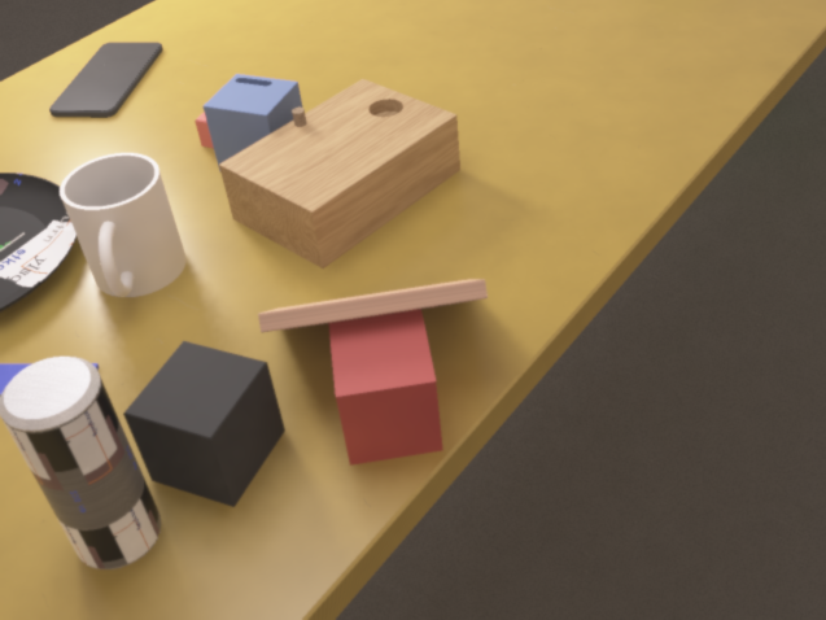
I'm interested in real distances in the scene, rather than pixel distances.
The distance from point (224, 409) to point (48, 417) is 11.3 centimeters.
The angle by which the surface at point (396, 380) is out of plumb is 88 deg.
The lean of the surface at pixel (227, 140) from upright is 0 deg.
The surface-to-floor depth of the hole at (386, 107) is 1.3 centimeters.
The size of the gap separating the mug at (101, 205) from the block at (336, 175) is 5.3 centimeters.
